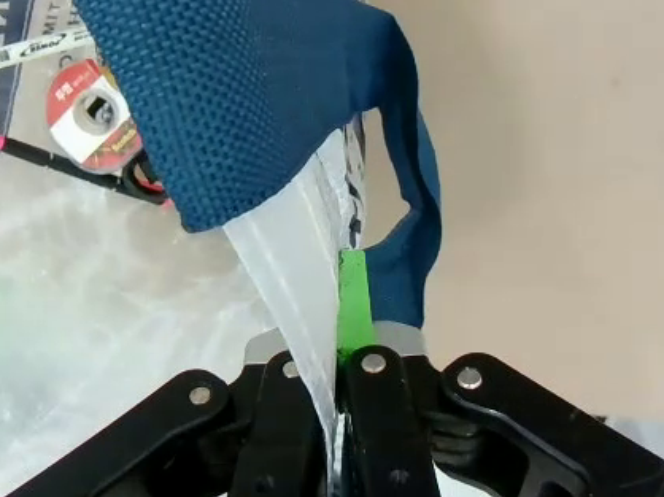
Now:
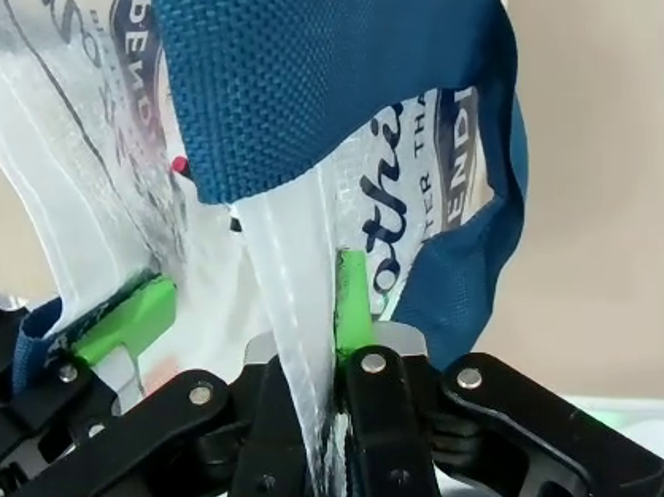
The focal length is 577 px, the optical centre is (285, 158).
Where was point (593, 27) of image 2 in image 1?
[470, 17]
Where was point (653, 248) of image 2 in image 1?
[496, 245]
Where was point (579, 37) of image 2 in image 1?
[454, 24]
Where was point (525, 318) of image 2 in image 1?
hidden
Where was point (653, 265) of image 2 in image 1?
[494, 263]
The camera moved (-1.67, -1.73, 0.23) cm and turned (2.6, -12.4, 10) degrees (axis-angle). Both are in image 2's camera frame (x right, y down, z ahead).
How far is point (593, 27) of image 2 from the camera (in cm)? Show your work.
Same point in image 1: (470, 17)
Lens distortion: too large to triangulate
Depth ≈ 29.9 cm
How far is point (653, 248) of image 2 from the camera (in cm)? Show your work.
Same point in image 1: (496, 245)
Lens distortion: too large to triangulate
Depth ≈ 33.5 cm
